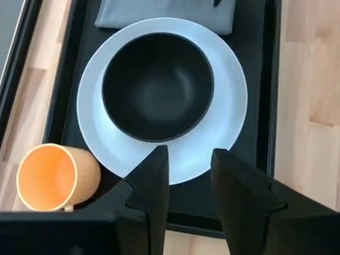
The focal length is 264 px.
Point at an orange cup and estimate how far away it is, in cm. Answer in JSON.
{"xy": [52, 178], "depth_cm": 38.3}
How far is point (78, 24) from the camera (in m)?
0.467
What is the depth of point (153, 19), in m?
0.435
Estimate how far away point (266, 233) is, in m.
0.060
